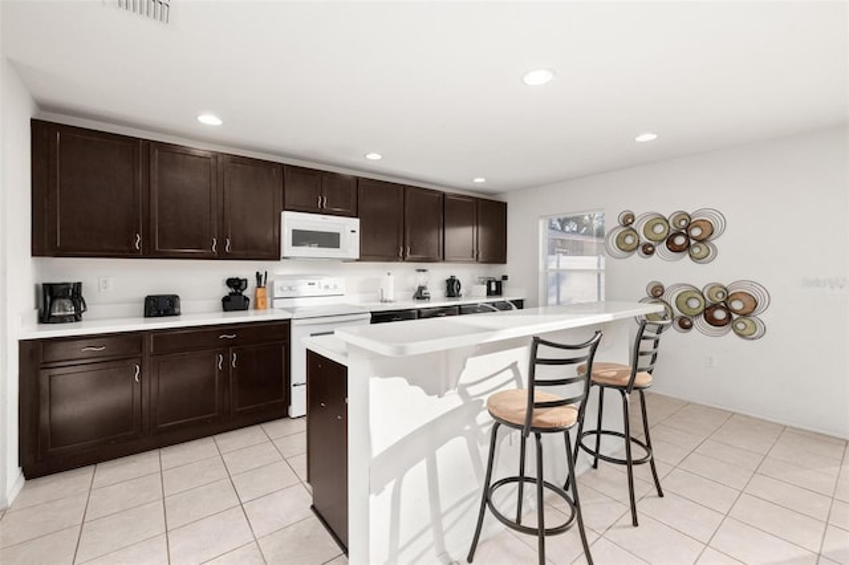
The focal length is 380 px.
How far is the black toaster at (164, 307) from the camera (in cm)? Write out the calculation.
Edge pixels: (143, 306), (180, 305)
True span ≈ 30.0 cm
Span in pixels = √((180 − 143)² + (306 − 305)²) = 37 px
Depth = focal length × true span / span in pixels = 380 × 30.0 / 37 = 308.1 cm
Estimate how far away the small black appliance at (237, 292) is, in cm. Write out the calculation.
Edge pixels: (235, 276), (235, 311)
True span ≈ 31.8 cm
Span in pixels = 311 − 276 = 35 px
Depth = focal length × true span / span in pixels = 380 × 31.8 / 35 = 345.3 cm
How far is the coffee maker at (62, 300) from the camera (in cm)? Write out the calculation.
Edge pixels: (37, 305), (86, 305)
True span ≈ 33.9 cm
Span in pixels = 86 − 37 = 49 px
Depth = focal length × true span / span in pixels = 380 × 33.9 / 49 = 262.9 cm
